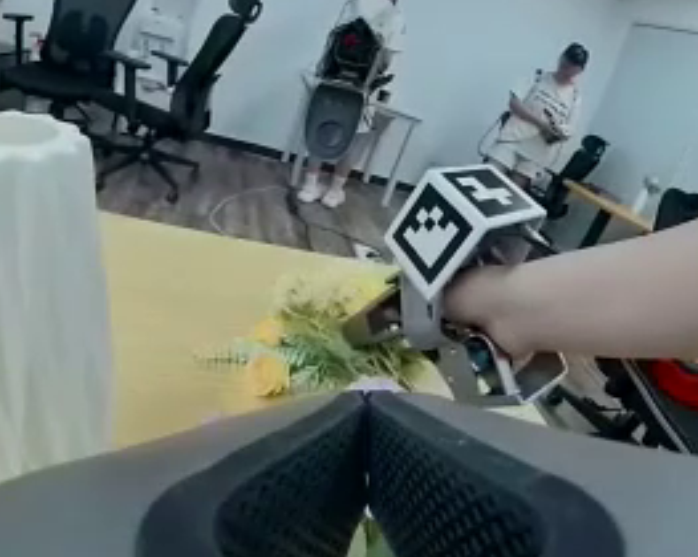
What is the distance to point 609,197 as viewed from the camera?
3.241m

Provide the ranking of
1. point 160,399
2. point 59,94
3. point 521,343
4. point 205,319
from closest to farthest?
point 521,343, point 160,399, point 205,319, point 59,94

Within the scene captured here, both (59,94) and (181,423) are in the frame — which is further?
(59,94)

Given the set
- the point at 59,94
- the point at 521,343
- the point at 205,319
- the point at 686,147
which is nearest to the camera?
the point at 521,343

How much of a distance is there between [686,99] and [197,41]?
4441mm

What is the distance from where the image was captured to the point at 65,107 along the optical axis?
204.0 centimetres

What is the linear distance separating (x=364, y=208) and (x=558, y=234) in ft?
7.426

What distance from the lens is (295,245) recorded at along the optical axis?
89.27 inches

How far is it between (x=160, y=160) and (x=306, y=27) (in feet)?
5.277

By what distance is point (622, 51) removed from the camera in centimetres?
340.9

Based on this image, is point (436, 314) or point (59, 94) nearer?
point (436, 314)

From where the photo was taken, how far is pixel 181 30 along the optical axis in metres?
2.446

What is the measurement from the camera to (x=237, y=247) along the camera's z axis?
0.521m

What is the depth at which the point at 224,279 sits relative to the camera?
1.522 feet

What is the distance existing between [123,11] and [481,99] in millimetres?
3169

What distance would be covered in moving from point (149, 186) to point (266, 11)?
1718 mm

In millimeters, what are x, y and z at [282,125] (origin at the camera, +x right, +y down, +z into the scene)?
(-578, -1288, 3230)

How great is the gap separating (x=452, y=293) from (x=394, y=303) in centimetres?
7.0

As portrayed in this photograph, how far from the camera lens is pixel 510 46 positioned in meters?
3.294

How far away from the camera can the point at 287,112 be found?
317.6 centimetres

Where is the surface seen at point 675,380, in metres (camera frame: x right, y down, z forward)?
(1.224, 0.443, 1.294)

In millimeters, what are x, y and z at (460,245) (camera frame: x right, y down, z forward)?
(69, -19, 242)
